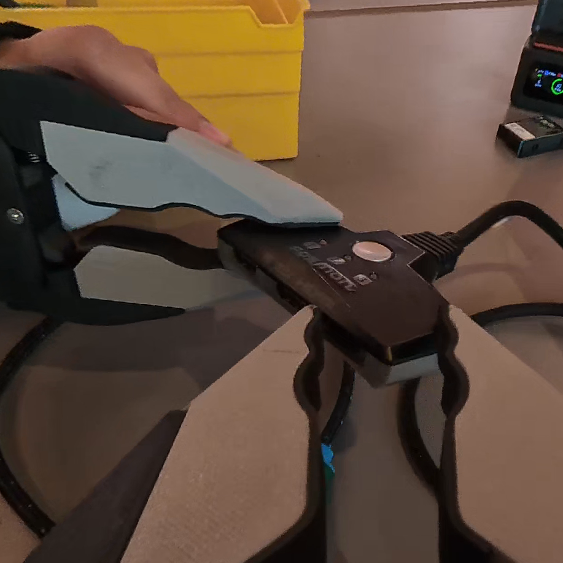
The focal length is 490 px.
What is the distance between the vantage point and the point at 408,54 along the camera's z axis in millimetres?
550

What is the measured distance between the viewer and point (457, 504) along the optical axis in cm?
6.7

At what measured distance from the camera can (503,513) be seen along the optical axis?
64 mm

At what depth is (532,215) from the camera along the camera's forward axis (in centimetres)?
31.8

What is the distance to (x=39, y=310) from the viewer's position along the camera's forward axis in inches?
9.03

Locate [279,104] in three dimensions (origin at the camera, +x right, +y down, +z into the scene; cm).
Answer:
(0.5, -11.6, 36.9)

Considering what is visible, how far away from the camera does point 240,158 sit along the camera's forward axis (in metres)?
0.192

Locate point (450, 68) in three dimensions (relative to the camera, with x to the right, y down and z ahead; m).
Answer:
(0.182, -0.216, 0.526)

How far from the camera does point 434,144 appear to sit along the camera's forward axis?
416mm

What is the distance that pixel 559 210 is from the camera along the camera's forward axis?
0.340 m

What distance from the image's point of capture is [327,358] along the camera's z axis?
259 mm
